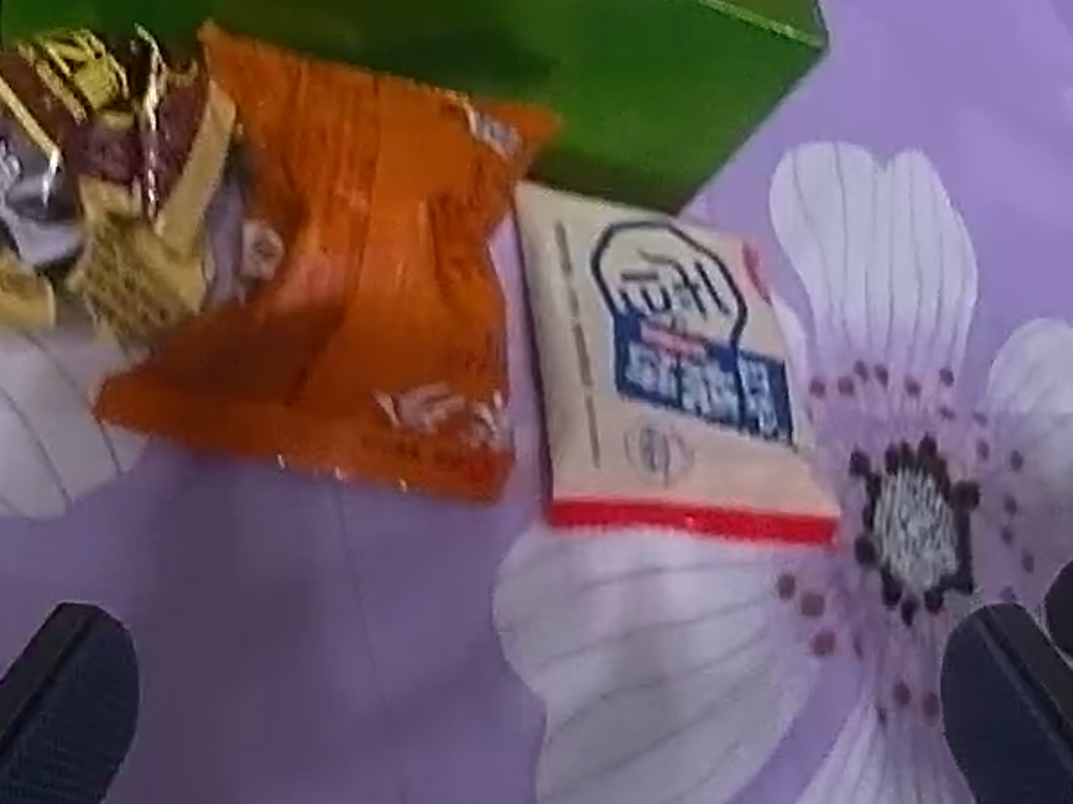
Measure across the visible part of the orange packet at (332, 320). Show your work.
Physical span ≈ 7.4 cm
Endpoints: (295, 466), (395, 79)
Span in the image = sqrt((395 - 295)^2 + (466 - 79)^2) = 400 px
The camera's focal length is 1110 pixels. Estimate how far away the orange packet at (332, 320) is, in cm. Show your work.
Depth = focal length * physical span / span in the image = 1110 * 7.4 / 400 = 20.5 cm
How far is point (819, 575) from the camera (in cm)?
24.4
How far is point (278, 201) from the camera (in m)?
0.188
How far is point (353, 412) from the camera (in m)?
0.197
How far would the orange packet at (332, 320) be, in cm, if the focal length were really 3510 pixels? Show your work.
Depth = focal length * physical span / span in the image = 3510 * 7.4 / 400 = 64.9 cm
